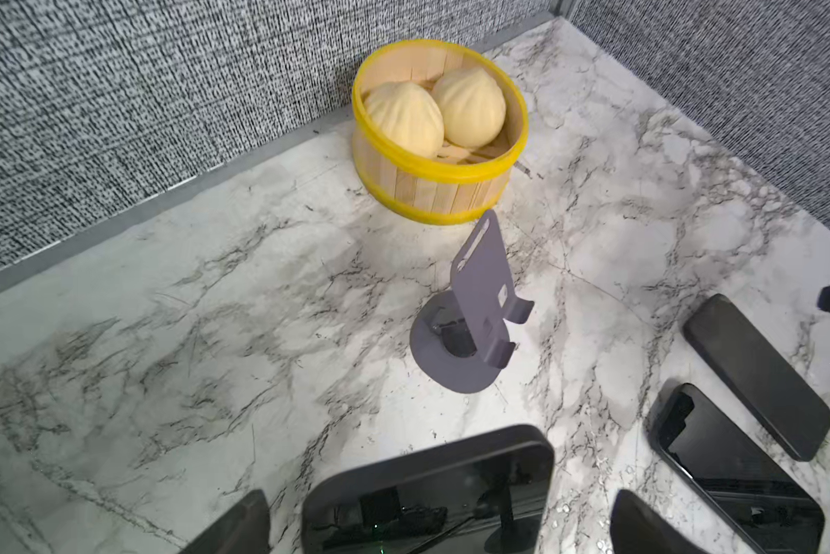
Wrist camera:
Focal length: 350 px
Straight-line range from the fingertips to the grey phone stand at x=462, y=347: 7.4 inches.
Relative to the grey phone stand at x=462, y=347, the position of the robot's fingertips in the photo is lower.
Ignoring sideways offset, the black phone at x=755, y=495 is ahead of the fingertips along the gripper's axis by 4.8 inches.
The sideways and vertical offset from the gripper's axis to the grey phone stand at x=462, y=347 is 0.9 inches to the right and 2.6 inches down.
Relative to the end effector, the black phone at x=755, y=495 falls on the right.
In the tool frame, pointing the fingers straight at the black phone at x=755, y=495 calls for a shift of 10.1 inches to the right and 6.4 inches down.
